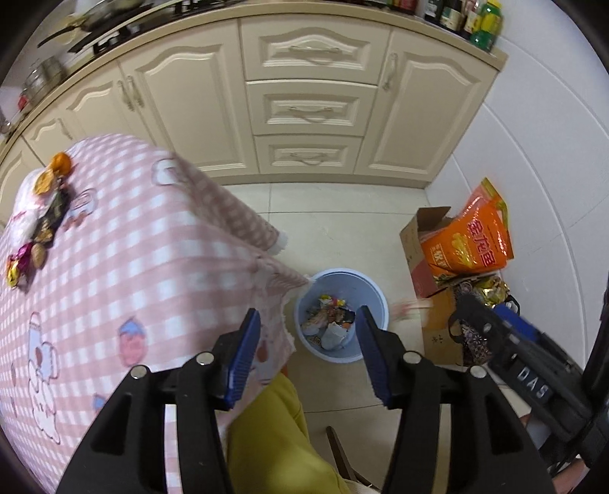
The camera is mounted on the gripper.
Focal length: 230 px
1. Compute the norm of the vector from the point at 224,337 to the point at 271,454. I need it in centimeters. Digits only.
28
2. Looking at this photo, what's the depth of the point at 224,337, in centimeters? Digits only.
9
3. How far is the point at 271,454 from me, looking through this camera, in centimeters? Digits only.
23
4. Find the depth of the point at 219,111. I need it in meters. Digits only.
0.63
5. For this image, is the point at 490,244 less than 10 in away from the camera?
No.
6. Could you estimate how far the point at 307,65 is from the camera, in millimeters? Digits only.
505
